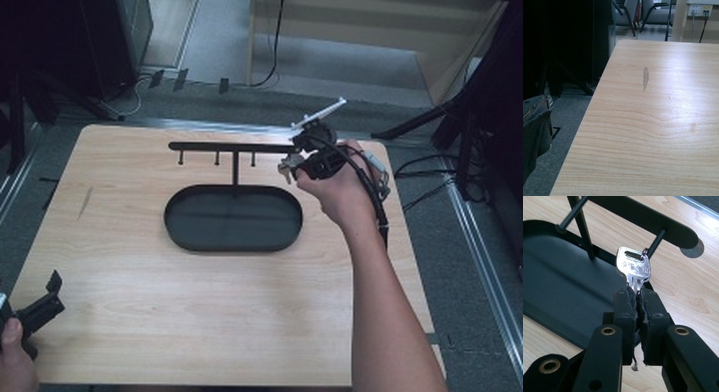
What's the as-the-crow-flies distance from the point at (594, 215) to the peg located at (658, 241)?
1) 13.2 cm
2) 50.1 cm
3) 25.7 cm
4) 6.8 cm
3)

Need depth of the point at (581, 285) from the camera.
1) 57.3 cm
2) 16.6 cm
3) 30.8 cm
3)

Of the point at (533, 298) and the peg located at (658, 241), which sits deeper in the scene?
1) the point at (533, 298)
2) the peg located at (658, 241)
1)

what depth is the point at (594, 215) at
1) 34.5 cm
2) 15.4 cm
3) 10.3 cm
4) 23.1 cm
1)

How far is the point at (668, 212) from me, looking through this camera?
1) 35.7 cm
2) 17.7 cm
1)

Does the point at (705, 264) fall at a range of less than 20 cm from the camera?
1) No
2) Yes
1)

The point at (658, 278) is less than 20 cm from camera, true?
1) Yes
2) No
2)

